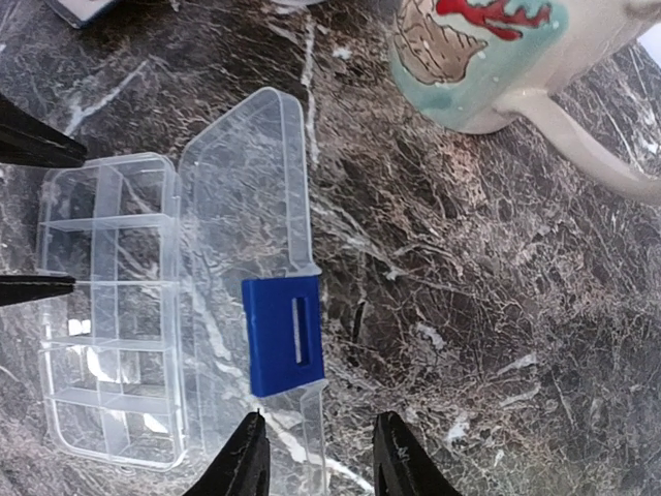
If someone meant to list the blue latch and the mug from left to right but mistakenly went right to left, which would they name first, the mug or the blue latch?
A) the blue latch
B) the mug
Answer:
B)
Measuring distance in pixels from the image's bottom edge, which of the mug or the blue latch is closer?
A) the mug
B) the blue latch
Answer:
B)
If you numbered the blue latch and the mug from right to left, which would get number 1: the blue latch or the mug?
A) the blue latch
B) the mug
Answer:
B)
